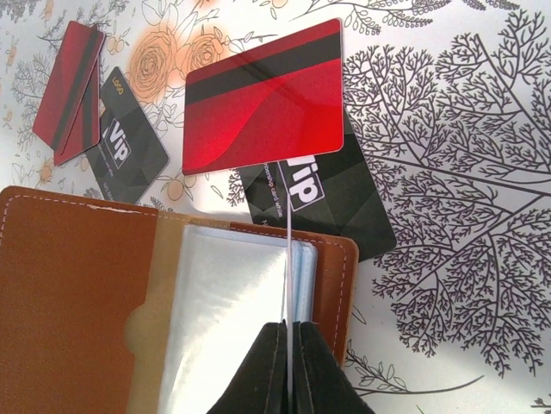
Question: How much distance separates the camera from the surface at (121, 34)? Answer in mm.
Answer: The depth is 230 millimetres.

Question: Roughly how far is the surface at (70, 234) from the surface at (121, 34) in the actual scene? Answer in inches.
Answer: About 5.7 inches.

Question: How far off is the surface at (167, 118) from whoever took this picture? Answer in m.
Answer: Depth: 0.196 metres.

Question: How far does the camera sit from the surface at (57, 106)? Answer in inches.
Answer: About 10.4 inches.

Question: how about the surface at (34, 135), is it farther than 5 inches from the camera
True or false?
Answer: true

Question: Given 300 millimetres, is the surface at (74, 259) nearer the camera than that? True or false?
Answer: true

